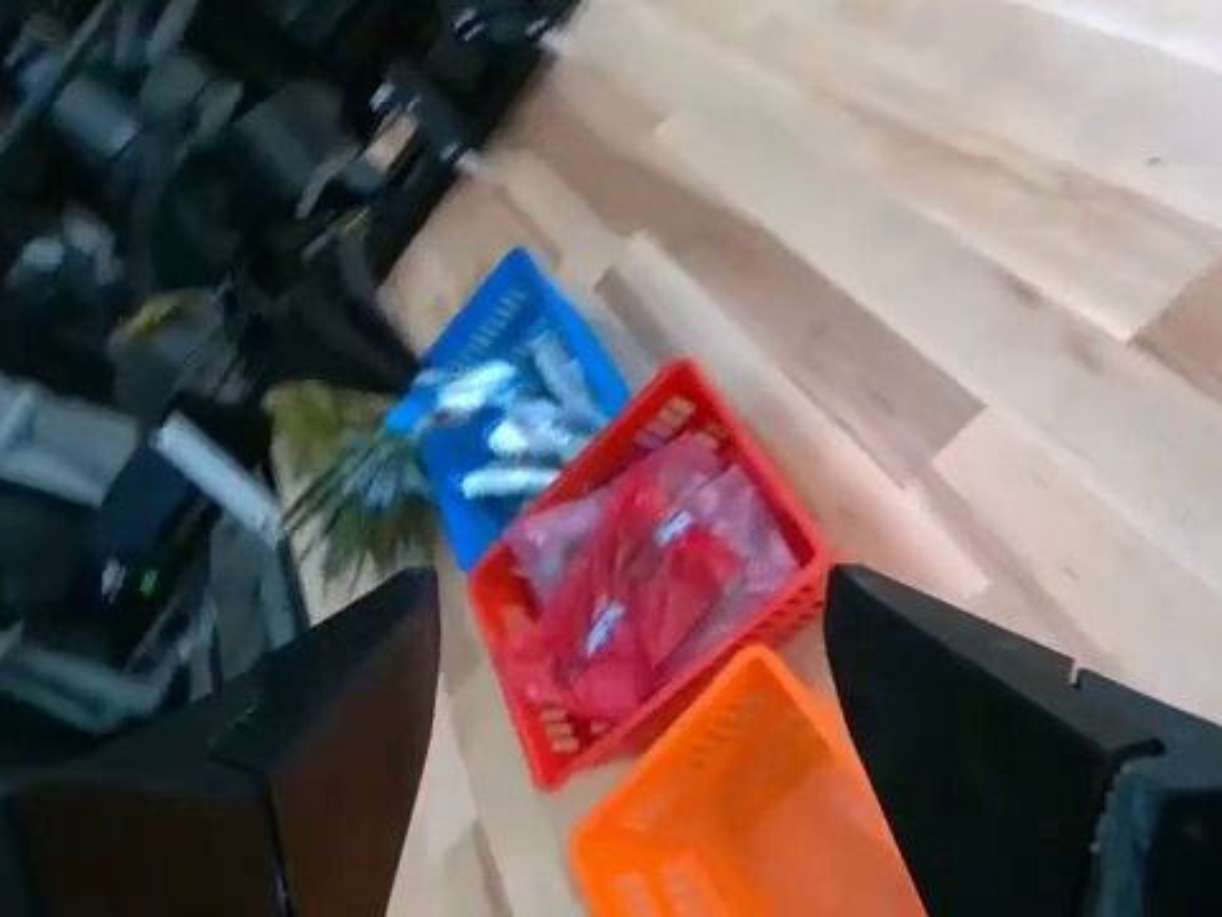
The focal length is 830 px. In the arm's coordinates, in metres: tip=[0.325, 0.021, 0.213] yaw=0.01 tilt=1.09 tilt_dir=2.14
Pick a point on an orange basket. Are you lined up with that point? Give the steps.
Orange basket: at (739, 829)
Where the gripper would land, going straight down: (1121, 764)
Error right in the image ≈ -0.134 m
Error up in the image ≈ -0.011 m
Image right, in the arm's axes = (cos(yaw), sin(yaw)) = (cos(0.01), sin(0.01)) = (1.000, 0.010)
Image up, in the arm's axes = (-sin(yaw), cos(yaw)) = (-0.010, 1.000)
Move = error right · image right + error up · image up = -0.134 · (1.000, 0.010) + (-0.011) · (-0.010, 1.000) = (-0.134, -0.012) m
Goal = tip + move = (0.325, 0.021) + (-0.134, -0.012) = (0.191, 0.009) m
Length of the move = √((-0.134)² + (-0.012)²) = 0.135 m
Lined up (within 0.02 m)? 0.135 ≥ 0.02, so no
